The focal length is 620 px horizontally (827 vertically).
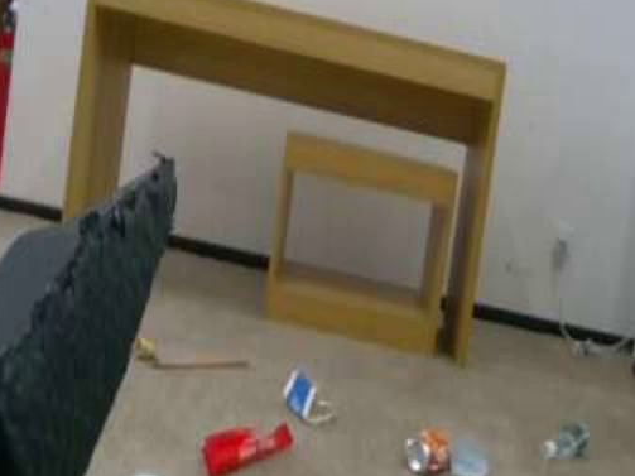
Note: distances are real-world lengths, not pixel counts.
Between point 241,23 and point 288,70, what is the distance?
22.8 centimetres

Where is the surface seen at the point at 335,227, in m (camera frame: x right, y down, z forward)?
(0.076, -0.032, 2.541)

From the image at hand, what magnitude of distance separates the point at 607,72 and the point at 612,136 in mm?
206

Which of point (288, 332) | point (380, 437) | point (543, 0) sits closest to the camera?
point (380, 437)

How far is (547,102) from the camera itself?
246.6 centimetres

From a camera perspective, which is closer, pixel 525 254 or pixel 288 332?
pixel 288 332

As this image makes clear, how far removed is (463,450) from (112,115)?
4.892 ft

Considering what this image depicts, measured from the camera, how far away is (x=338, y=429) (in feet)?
4.640

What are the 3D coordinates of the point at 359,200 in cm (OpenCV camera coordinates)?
(17.4, -11.8, 252.2)

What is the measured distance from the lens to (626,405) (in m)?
1.924

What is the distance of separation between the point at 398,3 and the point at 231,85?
725 mm

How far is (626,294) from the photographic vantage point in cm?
252.1

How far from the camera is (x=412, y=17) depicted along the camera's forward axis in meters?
2.451

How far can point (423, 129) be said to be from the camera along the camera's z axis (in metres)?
2.262

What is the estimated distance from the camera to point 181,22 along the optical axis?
190.4cm

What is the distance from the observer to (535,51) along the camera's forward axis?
2.445m

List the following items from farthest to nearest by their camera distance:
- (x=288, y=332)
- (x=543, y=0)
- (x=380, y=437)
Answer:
1. (x=543, y=0)
2. (x=288, y=332)
3. (x=380, y=437)

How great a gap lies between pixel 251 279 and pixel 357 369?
0.725m

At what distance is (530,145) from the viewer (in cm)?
248.9

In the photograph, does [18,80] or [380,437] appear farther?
[18,80]

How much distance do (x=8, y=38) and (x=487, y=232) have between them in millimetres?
2121

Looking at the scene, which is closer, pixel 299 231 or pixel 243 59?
pixel 243 59

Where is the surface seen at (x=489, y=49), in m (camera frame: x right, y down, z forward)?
(0.710, -0.584, 2.451)
